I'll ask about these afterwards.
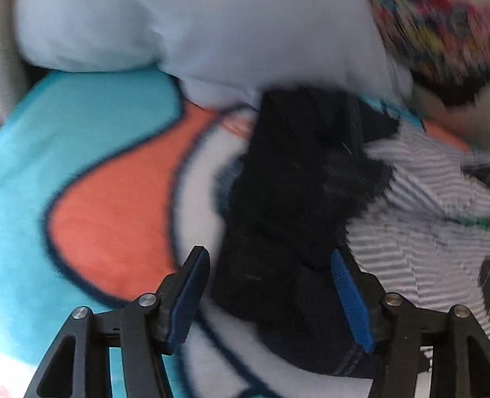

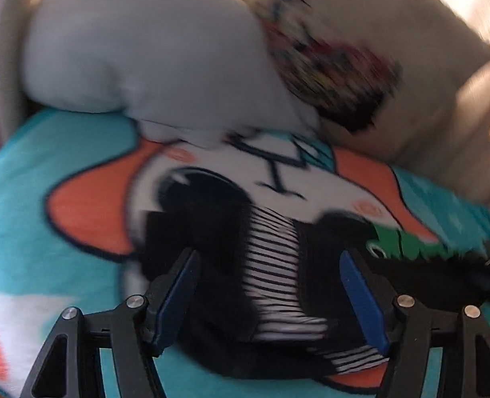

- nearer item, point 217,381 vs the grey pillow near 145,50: point 217,381
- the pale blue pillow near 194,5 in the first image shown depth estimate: 12 centimeters
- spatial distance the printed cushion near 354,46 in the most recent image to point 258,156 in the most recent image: 18 centimeters
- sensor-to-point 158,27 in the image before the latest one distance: 14 centimeters
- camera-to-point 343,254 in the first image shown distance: 10 centimeters
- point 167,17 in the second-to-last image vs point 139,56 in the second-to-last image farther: point 139,56 in the second-to-last image
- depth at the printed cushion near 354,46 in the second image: 22 centimeters
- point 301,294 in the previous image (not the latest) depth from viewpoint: 11 centimeters
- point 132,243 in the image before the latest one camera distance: 12 centimeters
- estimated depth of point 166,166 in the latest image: 25 centimeters
